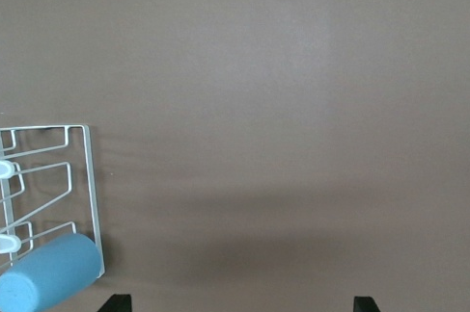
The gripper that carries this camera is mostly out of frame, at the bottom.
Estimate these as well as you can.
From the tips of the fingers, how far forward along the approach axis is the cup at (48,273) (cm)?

25.2 centimetres.

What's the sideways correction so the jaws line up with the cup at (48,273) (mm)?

241 millimetres left.

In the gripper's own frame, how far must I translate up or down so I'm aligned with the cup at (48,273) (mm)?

89 millimetres down.

